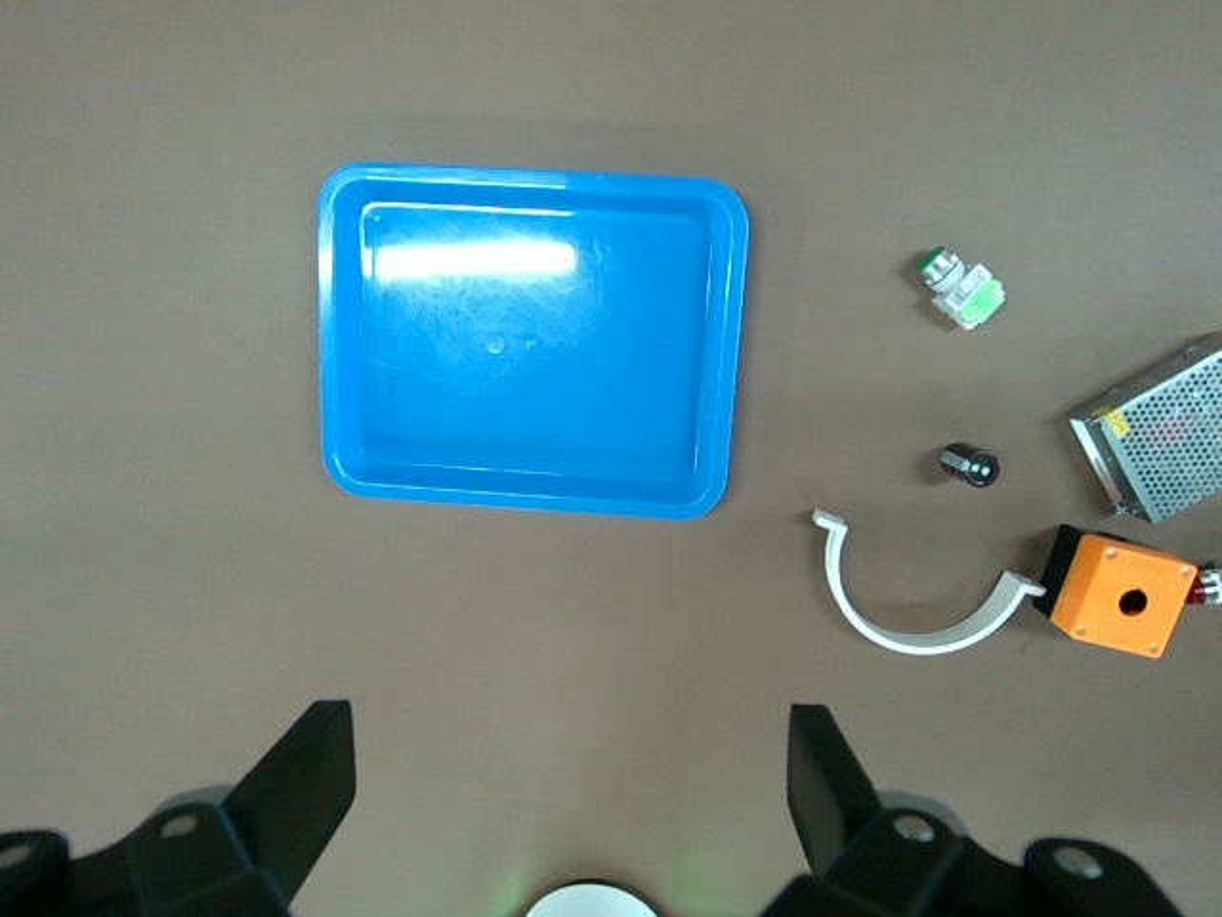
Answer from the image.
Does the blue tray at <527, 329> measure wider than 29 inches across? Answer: No.
